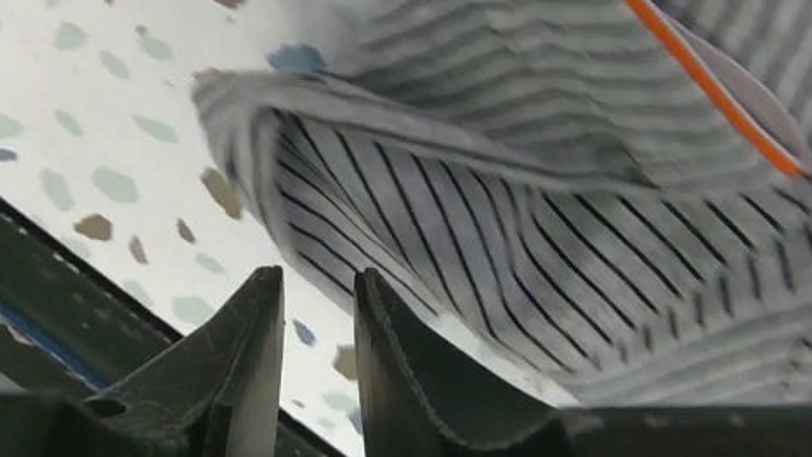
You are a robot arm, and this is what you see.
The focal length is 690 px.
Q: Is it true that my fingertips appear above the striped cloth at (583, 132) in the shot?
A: no
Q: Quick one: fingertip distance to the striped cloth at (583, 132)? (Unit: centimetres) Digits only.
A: 7
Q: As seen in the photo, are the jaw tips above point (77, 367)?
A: yes
